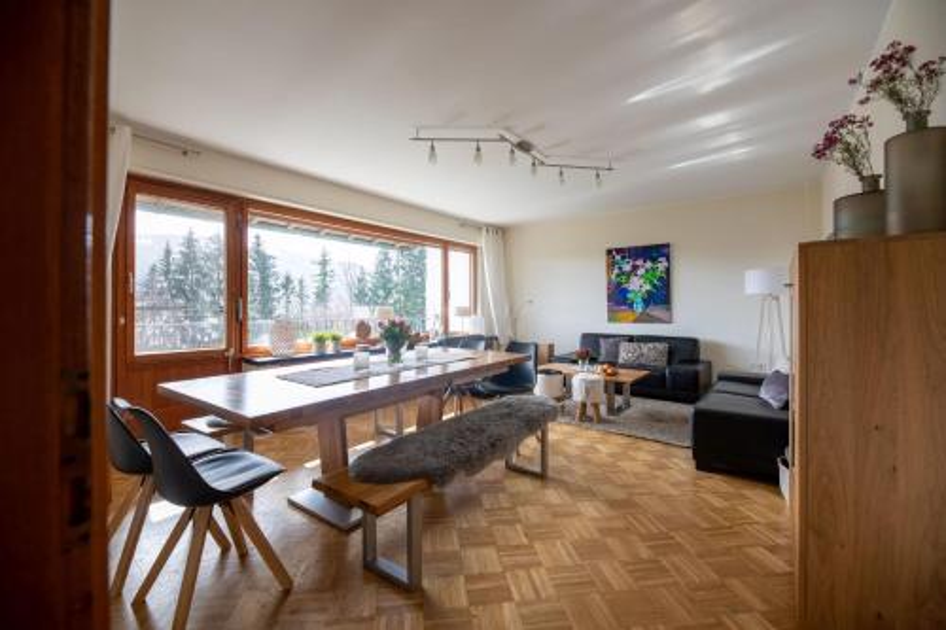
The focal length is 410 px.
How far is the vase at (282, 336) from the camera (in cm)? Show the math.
Opposite edges: (282, 317), (282, 356)
Physical size: about 37.8 cm
Apparent size = 356 - 317 = 39 px
Distance from the camera = focal length * physical size / apparent size = 410 * 37.8 / 39 = 397.4 cm
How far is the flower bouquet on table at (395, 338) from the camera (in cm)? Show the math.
Opposite edges: (395, 318), (395, 363)
Physical size: about 30.3 cm
Apparent size = 363 - 318 = 45 px
Distance from the camera = focal length * physical size / apparent size = 410 * 30.3 / 45 = 276.1 cm
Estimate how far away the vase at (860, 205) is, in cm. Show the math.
Opposite edges: (862, 175), (861, 237)
Physical size: about 20.6 cm
Apparent size = sqrt((862 - 861)^2 + (237 - 175)^2) = 62 px
Distance from the camera = focal length * physical size / apparent size = 410 * 20.6 / 62 = 136.2 cm
